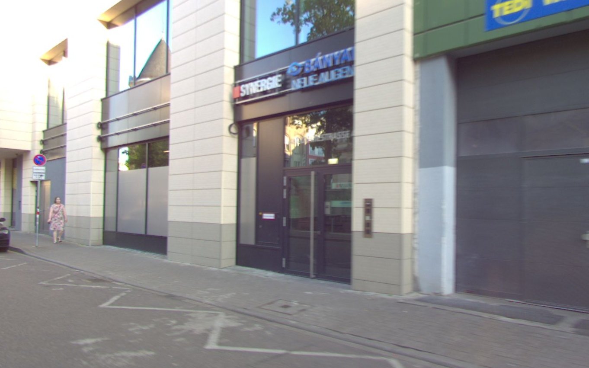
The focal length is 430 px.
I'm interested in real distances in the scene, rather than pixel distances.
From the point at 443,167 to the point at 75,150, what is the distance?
50.5ft

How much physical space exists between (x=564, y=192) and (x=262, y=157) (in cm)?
645

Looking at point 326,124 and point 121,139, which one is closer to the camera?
point 121,139

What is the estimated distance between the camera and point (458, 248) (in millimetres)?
7144

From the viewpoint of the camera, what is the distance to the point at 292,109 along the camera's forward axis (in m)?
9.56

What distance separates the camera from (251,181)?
1079cm

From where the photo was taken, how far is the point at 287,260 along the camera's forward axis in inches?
384

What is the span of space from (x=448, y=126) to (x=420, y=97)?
2.47 feet

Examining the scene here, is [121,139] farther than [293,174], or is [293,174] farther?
[121,139]

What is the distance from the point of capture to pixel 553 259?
6.09 m

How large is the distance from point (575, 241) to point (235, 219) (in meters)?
7.47

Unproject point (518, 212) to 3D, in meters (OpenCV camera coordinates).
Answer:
(3.49, 0.44, 6.47)

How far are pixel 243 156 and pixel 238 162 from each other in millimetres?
217

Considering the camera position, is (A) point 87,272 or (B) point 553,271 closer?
(B) point 553,271

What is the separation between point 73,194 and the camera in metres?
17.7

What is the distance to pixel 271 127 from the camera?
33.7ft

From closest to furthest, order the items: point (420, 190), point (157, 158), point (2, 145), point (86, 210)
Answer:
point (420, 190) < point (86, 210) < point (2, 145) < point (157, 158)

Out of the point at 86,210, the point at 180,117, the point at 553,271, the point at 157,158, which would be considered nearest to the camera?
the point at 553,271

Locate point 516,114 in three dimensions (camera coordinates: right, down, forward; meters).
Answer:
(3.49, -1.07, 6.59)

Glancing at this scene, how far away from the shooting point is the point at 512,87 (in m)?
6.67

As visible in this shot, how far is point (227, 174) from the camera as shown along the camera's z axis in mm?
10848

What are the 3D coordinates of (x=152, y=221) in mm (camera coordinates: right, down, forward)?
(-4460, 1157, 14001)

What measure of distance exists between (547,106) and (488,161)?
1161 millimetres
